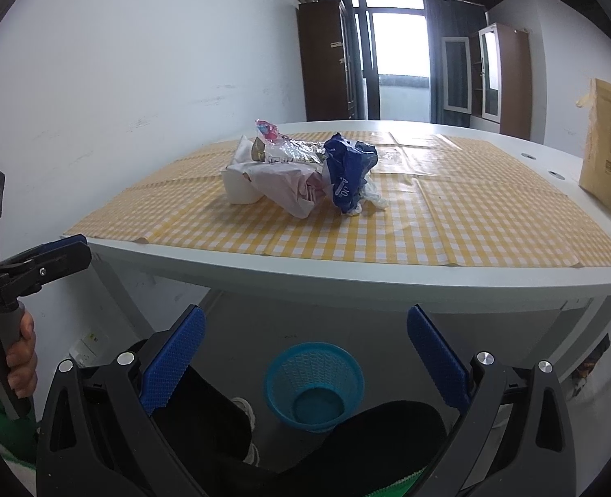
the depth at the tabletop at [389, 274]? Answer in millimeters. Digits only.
221
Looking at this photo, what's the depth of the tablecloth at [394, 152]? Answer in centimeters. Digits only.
56.0
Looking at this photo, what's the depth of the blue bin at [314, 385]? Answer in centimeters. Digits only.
82.4
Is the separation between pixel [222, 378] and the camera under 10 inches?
no
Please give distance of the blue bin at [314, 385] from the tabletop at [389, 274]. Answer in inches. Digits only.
30.5
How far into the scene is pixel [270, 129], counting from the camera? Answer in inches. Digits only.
14.1
